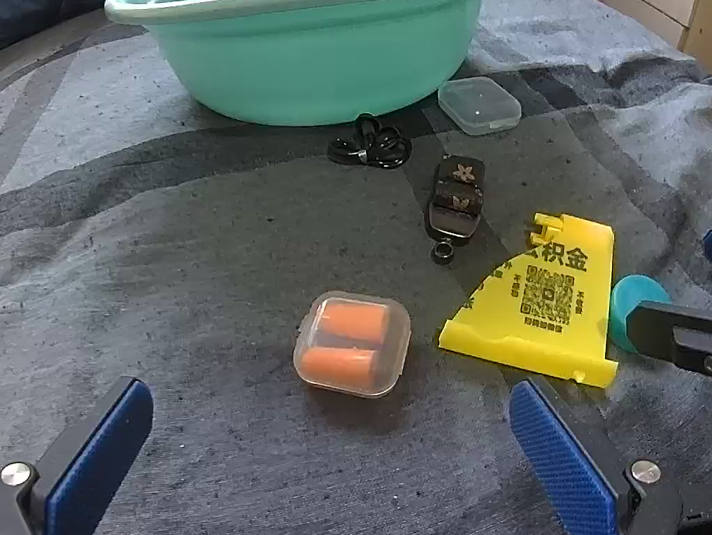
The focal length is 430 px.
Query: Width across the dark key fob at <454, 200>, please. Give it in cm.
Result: The physical width of the dark key fob at <454, 200> comes out to 2.5cm.
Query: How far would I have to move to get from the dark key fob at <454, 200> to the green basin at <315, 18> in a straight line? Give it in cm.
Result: The green basin at <315, 18> lies at a distance from the dark key fob at <454, 200> of about 9.9cm.
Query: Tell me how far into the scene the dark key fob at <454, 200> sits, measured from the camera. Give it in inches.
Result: The dark key fob at <454, 200> is at a depth of 6.9in.
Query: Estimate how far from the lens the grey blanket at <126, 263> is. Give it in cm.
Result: The depth of the grey blanket at <126, 263> is 18.4cm.
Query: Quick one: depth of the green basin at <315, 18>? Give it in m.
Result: From where the picture was taken, the green basin at <315, 18> is about 0.163m away.
